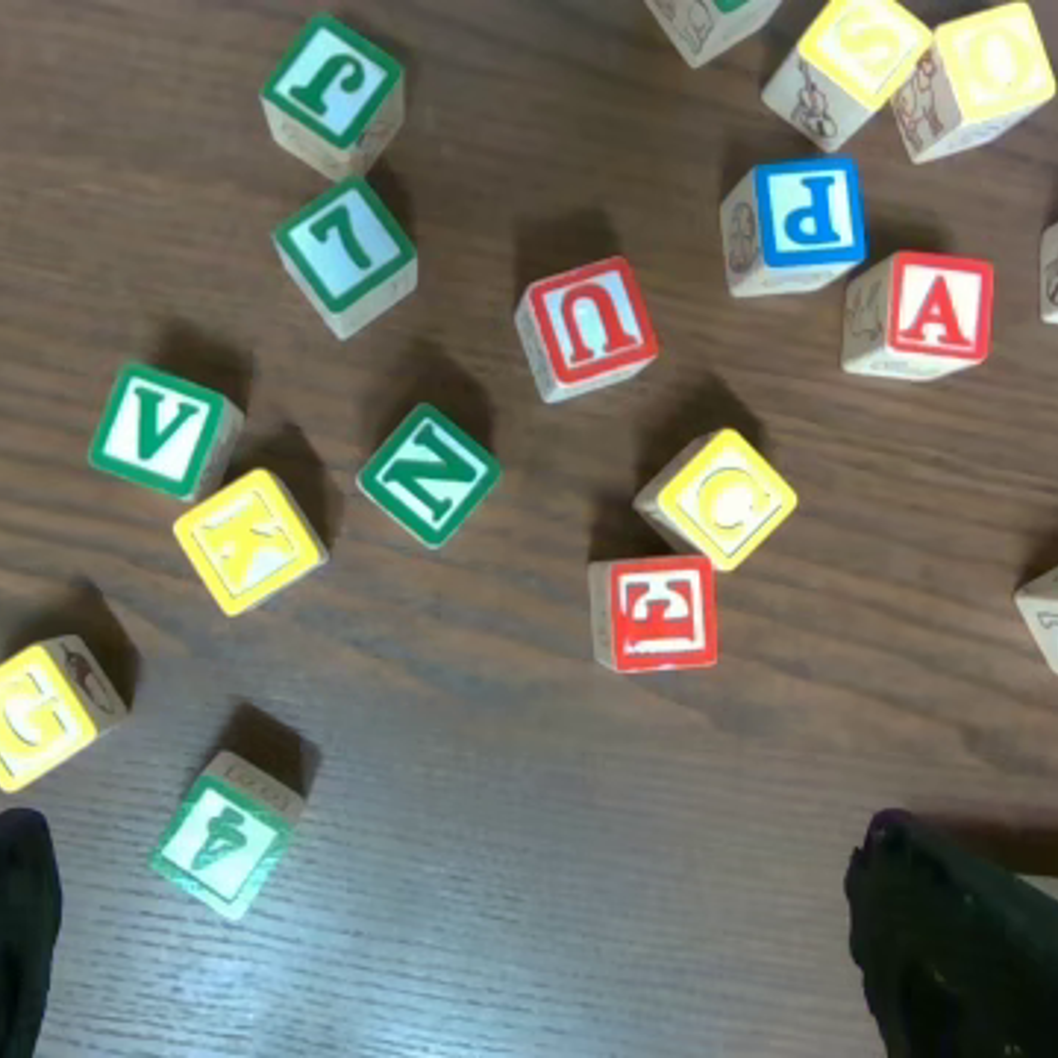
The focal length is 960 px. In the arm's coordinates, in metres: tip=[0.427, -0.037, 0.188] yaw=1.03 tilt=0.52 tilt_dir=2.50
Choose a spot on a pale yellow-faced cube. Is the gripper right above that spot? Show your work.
Pale yellow-faced cube: at (718, 501)
Where the gripper would land: (403, 680)
Offset right in the image ≈ 0.086 m
Offset up in the image ≈ 0.053 m
Image right, in the arm's axes = (cos(yaw), sin(yaw)) = (cos(1.03), sin(1.03)) = (0.515, 0.857)
Image up, in the arm's axes = (-sin(yaw), cos(yaw)) = (-0.857, 0.515)
Move = offset right × image right + offset up × image up = 0.086 × (0.515, 0.857) + 0.053 × (-0.857, 0.515) = (-0.001, 0.101) m
Goal = tip + move = (0.427, -0.037) + (-0.001, 0.101) = (0.426, 0.064) m
Distance to move = √((-0.001)² + 0.101²) = 0.101 m
Lined up (within 0.02 m)? 0.101 ≥ 0.02, so no
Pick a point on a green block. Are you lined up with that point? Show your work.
Green block: at (430, 474)
Where the gripper would land: (403, 680)
Offset right in the image ≈ 0.006 m
Offset up in the image ≈ 0.058 m
Image right, in the arm's axes = (cos(yaw), sin(yaw)) = (cos(1.03), sin(1.03)) = (0.515, 0.857)
Image up, in the arm's axes = (-sin(yaw), cos(yaw)) = (-0.857, 0.515)
Move = offset right × image right + offset up × image up = 0.006 × (0.515, 0.857) + 0.058 × (-0.857, 0.515) = (-0.047, 0.035) m
Goal = tip + move = (0.427, -0.037) + (-0.047, 0.035) = (0.380, -0.002) m
Distance to move = √((-0.047)² + 0.035²) = 0.059 m
Lined up (within 0.02 m)? 0.059 ≥ 0.02, so no
